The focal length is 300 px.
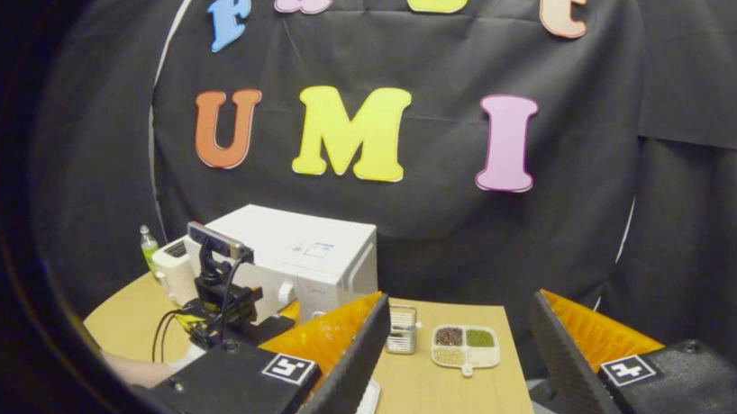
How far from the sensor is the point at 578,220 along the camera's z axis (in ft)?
2.105

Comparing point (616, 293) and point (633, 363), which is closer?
point (633, 363)

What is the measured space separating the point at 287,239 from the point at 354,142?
35.3cm

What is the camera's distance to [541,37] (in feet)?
1.741

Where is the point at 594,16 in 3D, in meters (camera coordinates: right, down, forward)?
(0.574, -0.614, 0.436)

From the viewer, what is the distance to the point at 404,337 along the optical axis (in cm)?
59.7

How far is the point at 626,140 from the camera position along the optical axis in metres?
0.523

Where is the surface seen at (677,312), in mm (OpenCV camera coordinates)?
(666, 317, 322)

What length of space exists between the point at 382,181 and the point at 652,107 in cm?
80.9

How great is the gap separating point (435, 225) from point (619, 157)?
57.2 cm

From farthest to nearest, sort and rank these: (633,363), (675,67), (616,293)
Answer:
(616,293) > (675,67) > (633,363)

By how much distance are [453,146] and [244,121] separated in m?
0.647

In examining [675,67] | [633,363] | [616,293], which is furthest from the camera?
[616,293]

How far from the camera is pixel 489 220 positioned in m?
0.728

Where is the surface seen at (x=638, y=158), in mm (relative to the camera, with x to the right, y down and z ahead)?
(729, -144, 520)

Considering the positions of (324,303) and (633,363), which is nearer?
(633,363)

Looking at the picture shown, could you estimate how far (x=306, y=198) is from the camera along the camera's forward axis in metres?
0.866

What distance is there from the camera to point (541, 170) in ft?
2.112

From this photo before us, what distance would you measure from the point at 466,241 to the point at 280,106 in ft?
2.312

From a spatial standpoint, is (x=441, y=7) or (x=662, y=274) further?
(x=441, y=7)

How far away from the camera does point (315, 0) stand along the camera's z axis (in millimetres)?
675

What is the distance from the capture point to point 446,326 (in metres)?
0.641

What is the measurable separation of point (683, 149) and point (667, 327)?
0.511 metres
